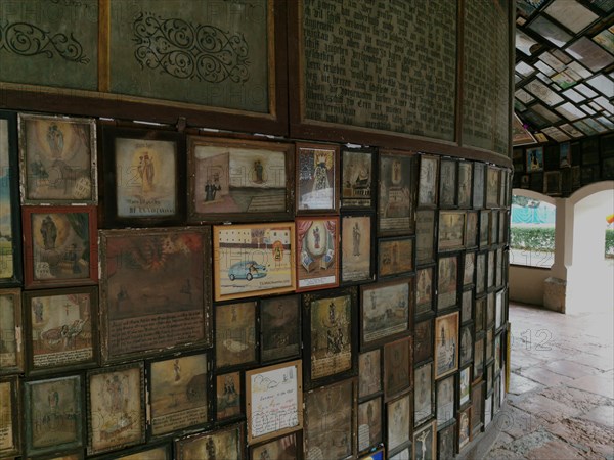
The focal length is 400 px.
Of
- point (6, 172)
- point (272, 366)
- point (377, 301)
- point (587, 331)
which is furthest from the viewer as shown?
point (587, 331)

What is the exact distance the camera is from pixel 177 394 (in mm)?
1769

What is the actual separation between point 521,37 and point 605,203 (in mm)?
4538

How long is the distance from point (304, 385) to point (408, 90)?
184 centimetres

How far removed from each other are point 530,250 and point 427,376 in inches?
371

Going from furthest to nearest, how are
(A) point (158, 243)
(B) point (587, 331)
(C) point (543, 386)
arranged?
(B) point (587, 331) > (C) point (543, 386) > (A) point (158, 243)

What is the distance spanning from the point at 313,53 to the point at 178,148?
34.0 inches

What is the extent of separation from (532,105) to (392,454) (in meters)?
7.38

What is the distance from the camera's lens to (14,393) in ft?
4.89

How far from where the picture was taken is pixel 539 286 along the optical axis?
888 centimetres

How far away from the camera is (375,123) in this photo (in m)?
2.32

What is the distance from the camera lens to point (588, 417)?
160 inches

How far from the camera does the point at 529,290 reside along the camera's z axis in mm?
9070

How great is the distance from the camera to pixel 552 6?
4.80 meters

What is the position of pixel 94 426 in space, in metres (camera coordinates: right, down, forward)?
(-0.85, 0.79, 1.62)

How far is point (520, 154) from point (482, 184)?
7036 mm

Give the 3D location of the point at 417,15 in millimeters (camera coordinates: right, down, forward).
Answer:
(681, -1328, 2494)

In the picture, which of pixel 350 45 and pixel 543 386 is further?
pixel 543 386

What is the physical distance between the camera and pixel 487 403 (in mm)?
3494

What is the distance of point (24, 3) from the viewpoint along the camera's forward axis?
1443mm

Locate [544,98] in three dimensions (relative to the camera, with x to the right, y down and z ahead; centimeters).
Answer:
(422, -233, 714)

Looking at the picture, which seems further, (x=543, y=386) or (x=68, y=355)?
(x=543, y=386)

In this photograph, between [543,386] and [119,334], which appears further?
[543,386]
